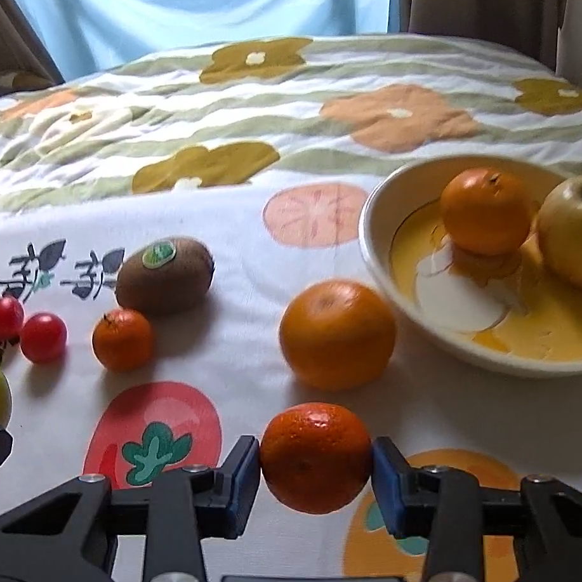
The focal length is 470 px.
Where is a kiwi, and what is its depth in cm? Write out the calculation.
Pixel: (165, 278)
Opposite edges: (165, 238), (165, 315)
Apparent size = 315 - 238 = 77 px
True size ≈ 4.7 cm
Distance from the camera = focal length × true size / apparent size = 470 × 4.7 / 77 = 28.7 cm
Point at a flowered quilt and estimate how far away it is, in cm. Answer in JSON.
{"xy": [292, 110], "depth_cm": 83.0}
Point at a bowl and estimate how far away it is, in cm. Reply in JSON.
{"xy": [550, 330], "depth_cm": 25.2}
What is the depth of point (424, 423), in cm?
23.1
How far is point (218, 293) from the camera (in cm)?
29.7
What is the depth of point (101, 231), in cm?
35.3
